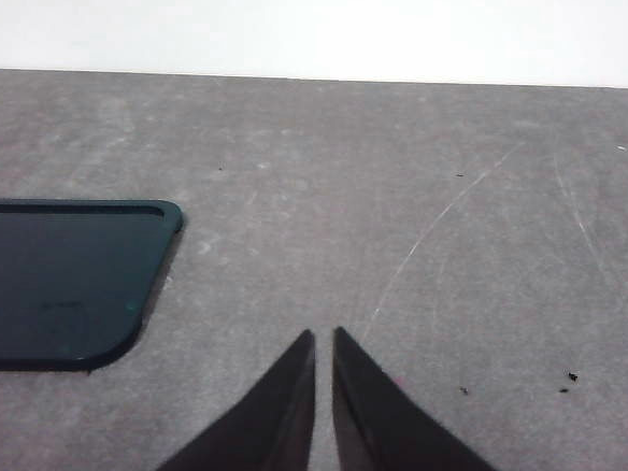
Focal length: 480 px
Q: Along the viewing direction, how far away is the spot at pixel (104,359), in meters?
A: 0.261 m
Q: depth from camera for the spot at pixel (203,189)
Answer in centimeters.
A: 41.8 cm
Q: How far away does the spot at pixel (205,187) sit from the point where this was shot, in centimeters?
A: 42.0 cm
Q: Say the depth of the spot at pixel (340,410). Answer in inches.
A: 4.3 in
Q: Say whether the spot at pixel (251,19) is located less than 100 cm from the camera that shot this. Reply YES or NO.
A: YES
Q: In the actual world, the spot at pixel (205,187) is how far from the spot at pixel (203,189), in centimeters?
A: 0.3 cm
